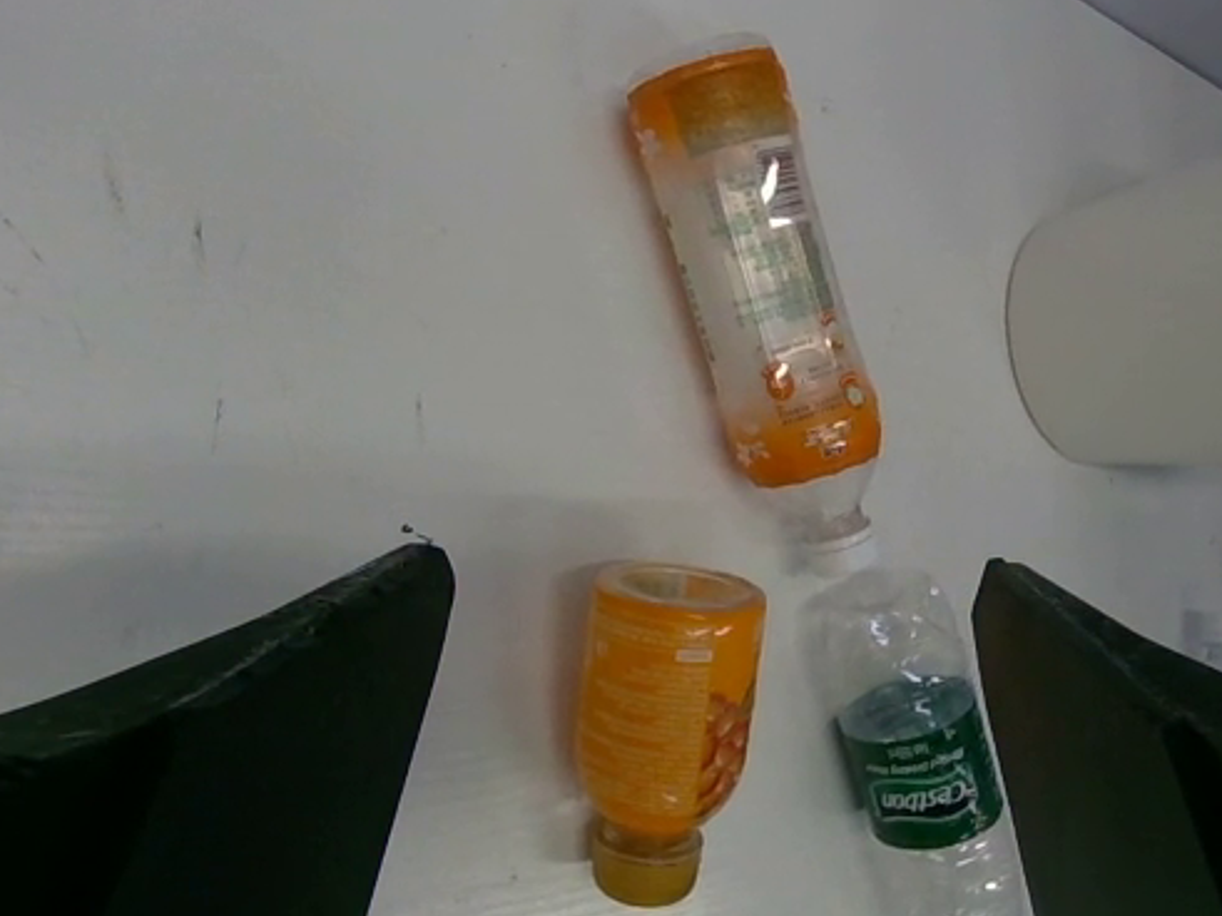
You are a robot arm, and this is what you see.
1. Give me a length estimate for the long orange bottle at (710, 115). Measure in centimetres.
Around 21.3 centimetres
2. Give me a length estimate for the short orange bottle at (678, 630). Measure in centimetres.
Around 12.2 centimetres
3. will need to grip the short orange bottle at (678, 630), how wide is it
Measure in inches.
Around 2.3 inches
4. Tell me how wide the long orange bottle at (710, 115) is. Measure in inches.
Around 2.3 inches
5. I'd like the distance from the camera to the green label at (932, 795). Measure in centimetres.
Around 42.2 centimetres
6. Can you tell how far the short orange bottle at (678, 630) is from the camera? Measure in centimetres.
Around 32.4 centimetres
